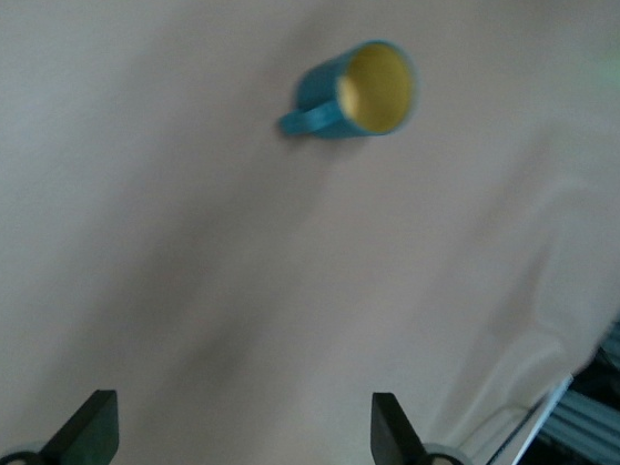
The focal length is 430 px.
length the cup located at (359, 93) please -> roughly 11.3 cm
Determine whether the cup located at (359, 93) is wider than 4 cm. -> yes
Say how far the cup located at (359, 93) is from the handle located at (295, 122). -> roughly 8.1 cm
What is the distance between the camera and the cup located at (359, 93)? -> roughly 43.7 cm
